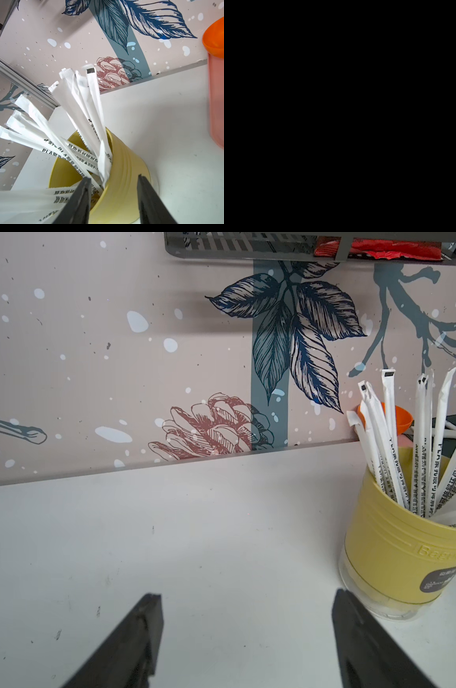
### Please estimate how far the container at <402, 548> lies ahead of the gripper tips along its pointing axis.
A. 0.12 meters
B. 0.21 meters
A

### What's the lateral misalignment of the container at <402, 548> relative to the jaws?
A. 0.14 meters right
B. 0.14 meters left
A

